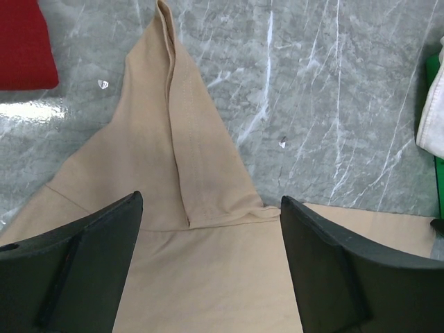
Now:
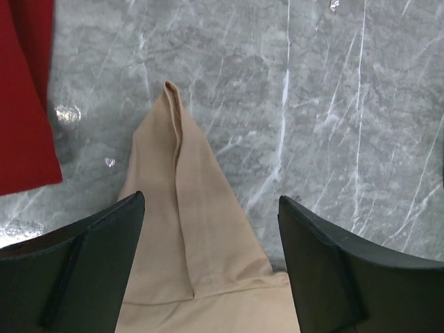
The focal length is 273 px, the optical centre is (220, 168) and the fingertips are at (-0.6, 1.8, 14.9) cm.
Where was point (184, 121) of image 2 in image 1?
[177, 48]
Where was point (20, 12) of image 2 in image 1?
out of view
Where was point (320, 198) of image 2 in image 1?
[305, 141]
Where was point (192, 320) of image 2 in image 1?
[188, 250]
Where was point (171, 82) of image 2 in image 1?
[163, 3]
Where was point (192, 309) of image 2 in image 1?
[188, 239]
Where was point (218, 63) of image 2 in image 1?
out of view
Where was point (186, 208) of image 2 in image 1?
[180, 138]
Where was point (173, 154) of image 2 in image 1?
[165, 82]
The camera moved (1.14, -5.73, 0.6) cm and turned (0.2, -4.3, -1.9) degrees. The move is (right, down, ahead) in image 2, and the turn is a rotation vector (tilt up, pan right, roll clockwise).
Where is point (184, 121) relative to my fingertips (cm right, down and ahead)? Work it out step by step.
Match in image 1: (177, 48)
Lens distortion: small
Without the rotation = (177, 48) rotated by (-0.2, 4.3, 1.9) degrees = (202, 49)
Disparity in y = 49 − 121 = -72 px
Pixels from centre = 49 − 168 = -119 px
Depth = (focal length × move down − pixels from centre × move ahead) / disparity = (273 × (-5.73) − (-119) × 0.6) / (-72) = (-1564.29 − (-71.4)) / (-72) = -1492.89 / (-72) = 20.7 cm
Right of the camera = (x − centre x) × depth / focal length = (184 − 220) × 20.7 / 273 = -2.7 cm
Down from the camera = (y − centre y) × depth / focal length = (121 − 168) × 20.7 / 273 = -3.6 cm
From the fingertips = (right, down, depth) − fingertips = (-2.7, -3.6, 20.7) − (-0.6, 1.8, 14.9) = (-2.1, -5.4, 5.8) cm
Between the fingers? no
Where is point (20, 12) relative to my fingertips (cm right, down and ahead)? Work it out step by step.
Match in image 1: out of view, so can't triangulate
Depth by eye ≈ 14.2 cm
Right of the camera ≈ -10.6 cm
Down from the camera ≈ -8.2 cm
From the fingertips = (right, down, depth) − fingertips = (-10.6, -8.2, 14.2) − (-0.6, 1.8, 14.9) = (-10.0, -10.0, -0.7) cm
Between the fingers? no
